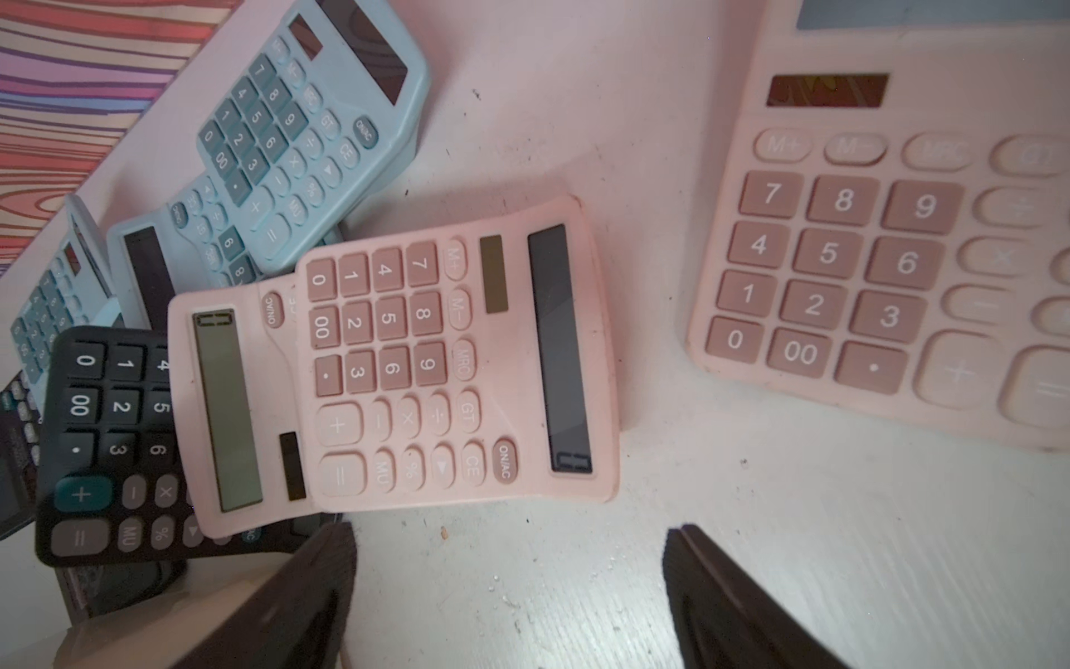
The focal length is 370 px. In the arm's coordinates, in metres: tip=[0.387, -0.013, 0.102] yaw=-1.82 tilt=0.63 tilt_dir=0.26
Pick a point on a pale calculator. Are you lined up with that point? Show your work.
Pale calculator: at (429, 349)
Where the gripper would land if lowered vertically: (572, 476)
Error right in the picture ≈ -0.063 m
Error up in the picture ≈ 0.050 m
Picture right, in the arm's axes = (cos(yaw), sin(yaw)) = (cos(-1.82), sin(-1.82)) = (-0.247, -0.969)
Picture up, in the arm's axes = (-sin(yaw), cos(yaw)) = (0.969, -0.247)
Move = error right · picture right + error up · picture up = -0.063 · (-0.247, -0.969) + 0.050 · (0.969, -0.247) = (0.064, 0.049) m
New position = tip + move = (0.387, -0.013) + (0.064, 0.049) = (0.451, 0.036) m
Distance to move = √(0.064² + 0.049²) = 0.081 m
Lined up (within 0.02 m)? 0.081 ≥ 0.02, so no
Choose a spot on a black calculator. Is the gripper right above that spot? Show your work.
Black calculator: at (113, 500)
Where the gripper would land if lowered vertically: (572, 476)
Error right in the picture ≈ -0.244 m
Error up in the picture ≈ -0.026 m
Picture right, in the arm's axes = (cos(yaw), sin(yaw)) = (cos(-1.82), sin(-1.82)) = (-0.247, -0.969)
Picture up, in the arm's axes = (-sin(yaw), cos(yaw)) = (0.969, -0.247)
Move = error right · picture right + error up · picture up = -0.244 · (-0.247, -0.969) + (-0.026) · (0.969, -0.247) = (0.035, 0.243) m
New position = tip + move = (0.387, -0.013) + (0.035, 0.243) = (0.422, 0.230) m
Distance to move = √(0.035² + 0.243²) = 0.246 m
Lined up (within 0.02 m)? 0.246 ≥ 0.02, so no
